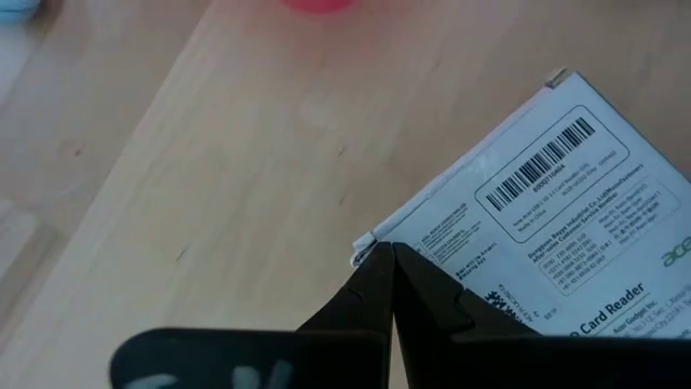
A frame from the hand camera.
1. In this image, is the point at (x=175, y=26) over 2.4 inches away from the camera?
Yes
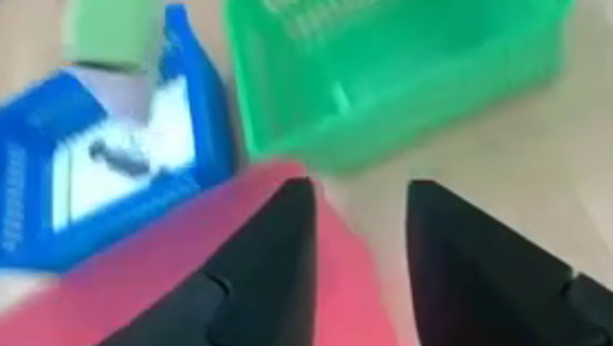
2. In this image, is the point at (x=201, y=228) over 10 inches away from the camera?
Yes
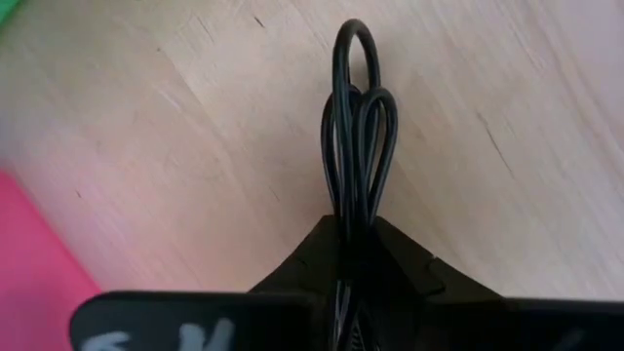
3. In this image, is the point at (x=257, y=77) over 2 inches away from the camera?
Yes
